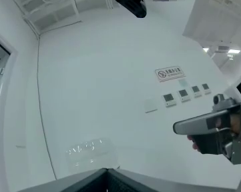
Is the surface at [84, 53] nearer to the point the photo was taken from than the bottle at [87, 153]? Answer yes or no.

No.

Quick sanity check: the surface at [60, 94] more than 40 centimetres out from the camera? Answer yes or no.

Yes.

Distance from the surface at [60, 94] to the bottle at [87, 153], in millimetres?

Best guess: 591 millimetres.

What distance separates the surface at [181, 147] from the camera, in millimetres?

Looks like 567 millimetres.

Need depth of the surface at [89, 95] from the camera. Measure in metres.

That's 0.727 metres.

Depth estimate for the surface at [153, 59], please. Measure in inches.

Approximately 35.3 inches.

